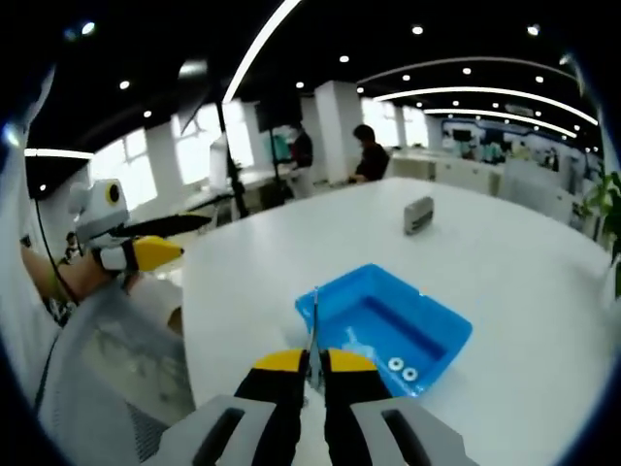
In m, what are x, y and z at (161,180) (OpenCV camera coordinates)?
(-2.960, -1.333, 3.043)

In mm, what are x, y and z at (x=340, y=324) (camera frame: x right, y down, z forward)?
(35, 99, 253)

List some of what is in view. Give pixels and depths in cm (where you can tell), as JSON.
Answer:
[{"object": "tweezers", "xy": [312, 325]}, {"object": "blue container", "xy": [441, 331], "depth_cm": 18.2}]

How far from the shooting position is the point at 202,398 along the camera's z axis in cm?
16.6

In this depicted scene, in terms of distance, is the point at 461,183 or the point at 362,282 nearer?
the point at 362,282

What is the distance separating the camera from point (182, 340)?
10.07 inches

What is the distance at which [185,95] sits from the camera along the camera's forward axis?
23.23 inches

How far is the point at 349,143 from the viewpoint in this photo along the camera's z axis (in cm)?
350.1

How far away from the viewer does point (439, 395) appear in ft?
0.456

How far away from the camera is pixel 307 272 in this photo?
0.380 meters

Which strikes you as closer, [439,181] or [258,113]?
[258,113]

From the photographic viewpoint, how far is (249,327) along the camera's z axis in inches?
10.72

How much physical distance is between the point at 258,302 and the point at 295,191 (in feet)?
7.288

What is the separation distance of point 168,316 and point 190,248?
0.336 m

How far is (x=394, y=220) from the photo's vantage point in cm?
53.7

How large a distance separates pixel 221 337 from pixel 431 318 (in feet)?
0.908

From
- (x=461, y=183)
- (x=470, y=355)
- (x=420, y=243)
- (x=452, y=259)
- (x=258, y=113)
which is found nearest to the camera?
(x=470, y=355)

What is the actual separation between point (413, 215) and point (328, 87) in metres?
3.880
